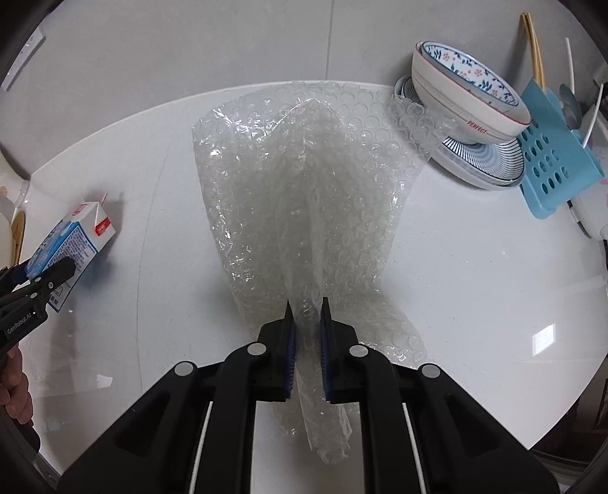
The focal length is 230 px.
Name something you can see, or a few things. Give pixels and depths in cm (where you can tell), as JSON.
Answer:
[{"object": "carton", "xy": [72, 243]}, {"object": "stacked dishes", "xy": [475, 125], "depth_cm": 15.9}, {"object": "worktop", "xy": [475, 285], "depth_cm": 18.4}]

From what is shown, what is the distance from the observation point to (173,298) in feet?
0.578

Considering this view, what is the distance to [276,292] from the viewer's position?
0.129 m

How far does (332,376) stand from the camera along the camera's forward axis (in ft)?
0.226

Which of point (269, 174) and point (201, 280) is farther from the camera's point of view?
point (201, 280)

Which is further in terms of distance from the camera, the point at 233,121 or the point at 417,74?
the point at 417,74

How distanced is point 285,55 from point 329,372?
0.319 meters

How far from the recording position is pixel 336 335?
87mm

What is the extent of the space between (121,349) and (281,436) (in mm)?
171

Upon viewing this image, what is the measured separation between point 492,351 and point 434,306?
93 mm

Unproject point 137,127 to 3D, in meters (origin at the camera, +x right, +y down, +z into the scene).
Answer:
(-0.254, -0.179, 0.241)

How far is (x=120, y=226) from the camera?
0.195 meters

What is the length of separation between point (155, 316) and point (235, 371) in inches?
6.22

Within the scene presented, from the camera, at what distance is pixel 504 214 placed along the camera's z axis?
0.209m

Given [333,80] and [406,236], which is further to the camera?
[333,80]

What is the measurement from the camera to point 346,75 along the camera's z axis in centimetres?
25.1

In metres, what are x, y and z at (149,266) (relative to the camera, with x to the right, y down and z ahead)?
(-0.151, 0.018, 0.184)

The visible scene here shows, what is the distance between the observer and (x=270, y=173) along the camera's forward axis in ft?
0.450
